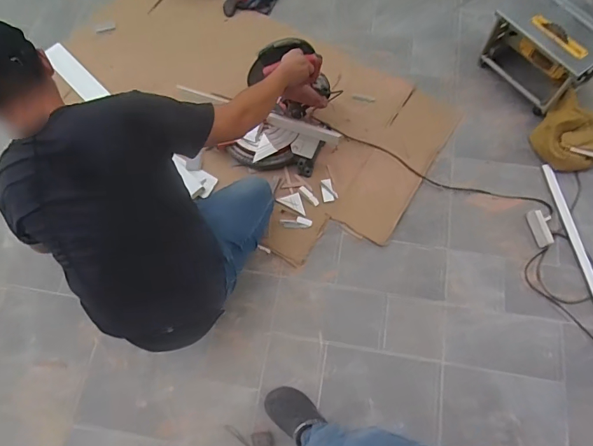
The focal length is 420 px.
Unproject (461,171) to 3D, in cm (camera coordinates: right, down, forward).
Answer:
(61.1, -19.0, 155.5)

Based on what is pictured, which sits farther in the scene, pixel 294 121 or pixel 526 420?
pixel 294 121

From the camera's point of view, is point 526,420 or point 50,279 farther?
point 50,279

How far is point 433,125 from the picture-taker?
163.0 cm

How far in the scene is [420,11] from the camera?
6.365 ft

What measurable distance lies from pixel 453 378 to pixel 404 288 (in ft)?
1.083

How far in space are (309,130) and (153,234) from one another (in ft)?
2.637

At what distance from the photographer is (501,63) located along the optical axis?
162.6 centimetres

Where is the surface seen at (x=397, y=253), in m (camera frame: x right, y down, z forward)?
(0.365, 0.109, 1.521)

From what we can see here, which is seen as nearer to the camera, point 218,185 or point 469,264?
point 469,264

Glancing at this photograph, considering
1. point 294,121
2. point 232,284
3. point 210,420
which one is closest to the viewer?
point 232,284

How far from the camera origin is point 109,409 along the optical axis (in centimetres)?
139.9

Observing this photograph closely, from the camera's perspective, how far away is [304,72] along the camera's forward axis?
1.266 meters

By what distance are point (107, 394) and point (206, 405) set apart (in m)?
0.336

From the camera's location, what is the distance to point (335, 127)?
171.4 cm

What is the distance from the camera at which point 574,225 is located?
1489 millimetres

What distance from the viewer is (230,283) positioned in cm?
122.9

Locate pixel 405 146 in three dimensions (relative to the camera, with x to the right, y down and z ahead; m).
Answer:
(0.426, -0.299, 1.640)

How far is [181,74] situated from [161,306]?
1.172 metres

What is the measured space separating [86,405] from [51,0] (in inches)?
71.29

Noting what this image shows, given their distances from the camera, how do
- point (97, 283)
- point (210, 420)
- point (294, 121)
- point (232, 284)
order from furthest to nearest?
1. point (294, 121)
2. point (210, 420)
3. point (232, 284)
4. point (97, 283)

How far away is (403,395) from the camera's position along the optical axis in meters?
1.397

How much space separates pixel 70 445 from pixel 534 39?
207.2 centimetres
